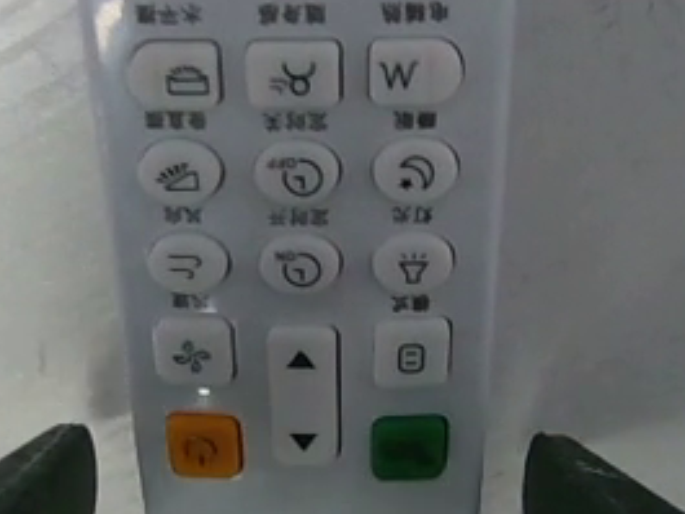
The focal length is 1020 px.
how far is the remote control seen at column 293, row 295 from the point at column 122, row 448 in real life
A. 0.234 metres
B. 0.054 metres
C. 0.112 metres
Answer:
B
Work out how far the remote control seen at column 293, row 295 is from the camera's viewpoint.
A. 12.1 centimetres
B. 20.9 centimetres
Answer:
A
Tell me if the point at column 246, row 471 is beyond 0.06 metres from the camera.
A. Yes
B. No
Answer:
A
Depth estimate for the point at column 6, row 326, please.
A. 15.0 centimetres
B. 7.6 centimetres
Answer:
A
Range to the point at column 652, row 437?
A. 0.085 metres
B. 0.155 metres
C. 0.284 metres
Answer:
B
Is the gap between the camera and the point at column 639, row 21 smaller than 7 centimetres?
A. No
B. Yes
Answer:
A
